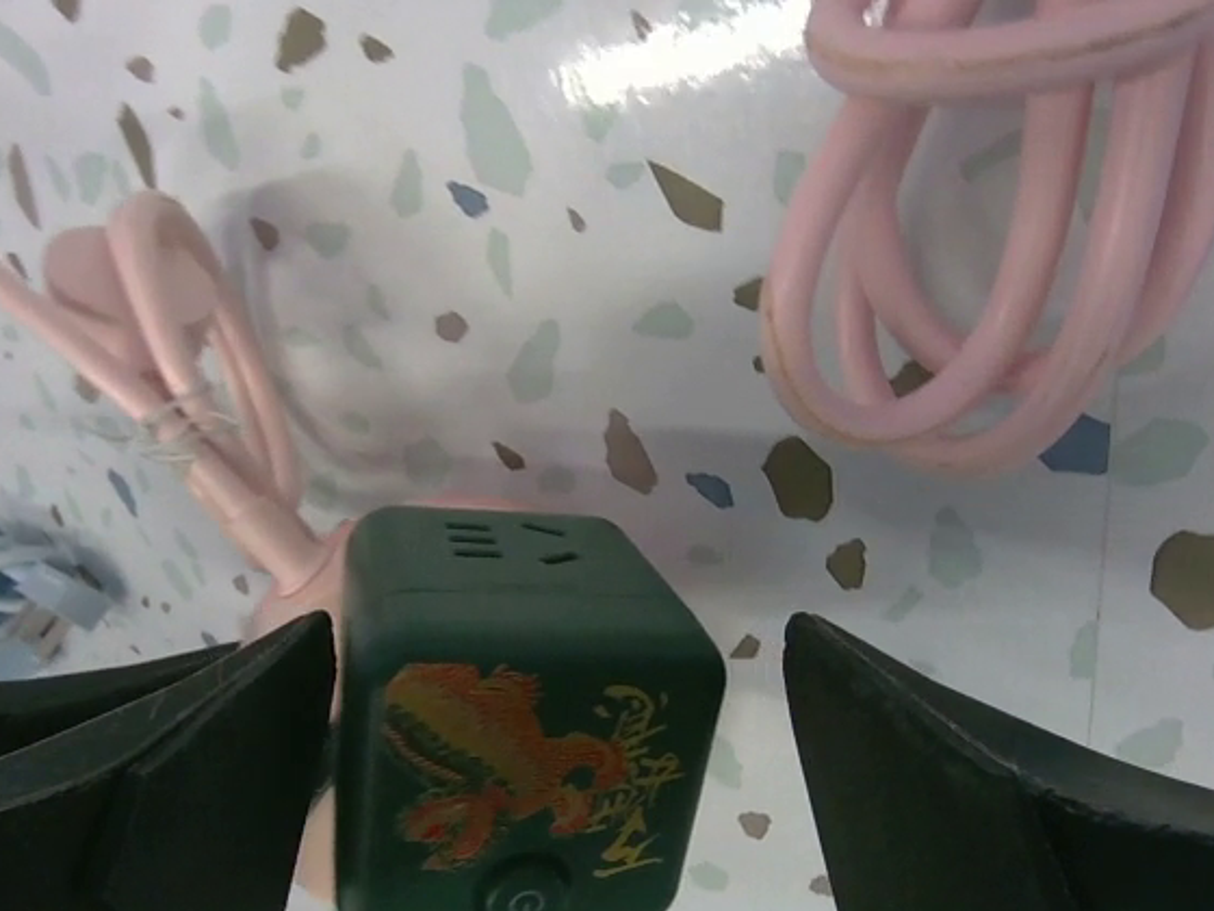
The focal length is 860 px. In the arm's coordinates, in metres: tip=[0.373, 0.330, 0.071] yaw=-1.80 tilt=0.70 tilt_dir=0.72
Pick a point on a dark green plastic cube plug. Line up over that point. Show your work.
Dark green plastic cube plug: pixel (532, 682)
Spot straight below the gripper: (557, 636)
Offset right in the image: about 0.015 m (as if seen from straight overhead; perspective puts the point's pixel left of the landing spot)
Offset up in the image: about 0.013 m (as if seen from straight overhead; perspective puts the point's pixel below the landing spot)
Image right, in the arm's axes = (cos(yaw), sin(yaw)) = (cos(-1.80), sin(-1.80)) = (-0.227, -0.974)
Image up, in the arm's axes = (-sin(yaw), cos(yaw)) = (0.974, -0.227)
Move = offset right * image right + offset up * image up = 0.015 * (-0.227, -0.974) + 0.013 * (0.974, -0.227) = (0.009, -0.018) m
New position = tip + move = (0.373, 0.330) + (0.009, -0.018) = (0.382, 0.312) m
Length of the move = sqrt(0.009^2 + (-0.018)^2) = 0.02012 m
Already lined up (within 0.02 m)? 0.02012 >= 0.02, so no
